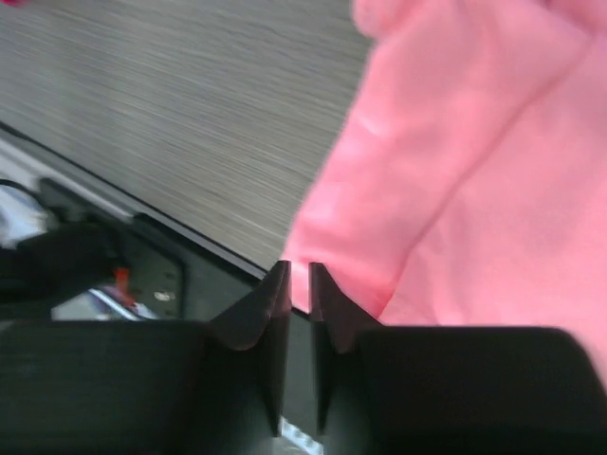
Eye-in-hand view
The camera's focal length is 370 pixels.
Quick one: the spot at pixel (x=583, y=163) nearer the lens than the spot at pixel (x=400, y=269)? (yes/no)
yes
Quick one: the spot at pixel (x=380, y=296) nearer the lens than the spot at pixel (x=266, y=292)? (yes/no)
no
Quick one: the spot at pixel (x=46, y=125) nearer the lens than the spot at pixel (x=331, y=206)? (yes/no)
no
